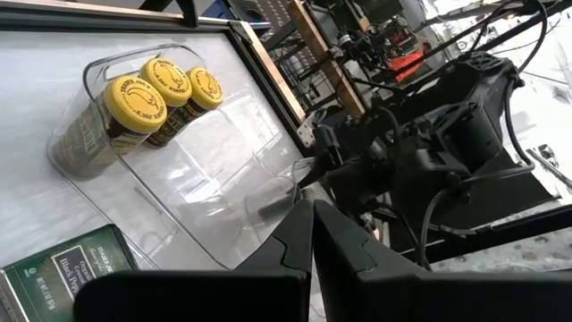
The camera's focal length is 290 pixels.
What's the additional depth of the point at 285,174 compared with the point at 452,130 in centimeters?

25.8 cm

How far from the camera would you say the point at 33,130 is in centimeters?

26.4 cm

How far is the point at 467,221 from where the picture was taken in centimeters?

278.1 cm

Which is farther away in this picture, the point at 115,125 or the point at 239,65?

the point at 239,65

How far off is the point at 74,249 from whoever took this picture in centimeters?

22.4 cm

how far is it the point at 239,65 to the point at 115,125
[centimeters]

46.9 cm

